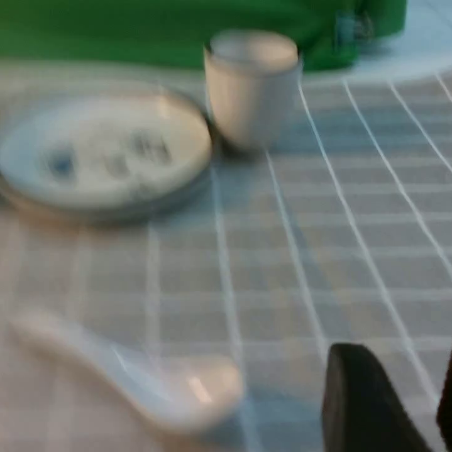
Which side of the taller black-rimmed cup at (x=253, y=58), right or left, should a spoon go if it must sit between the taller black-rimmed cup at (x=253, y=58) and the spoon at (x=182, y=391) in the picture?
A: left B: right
A
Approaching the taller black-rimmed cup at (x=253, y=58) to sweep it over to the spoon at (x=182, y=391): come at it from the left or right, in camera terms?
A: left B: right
B
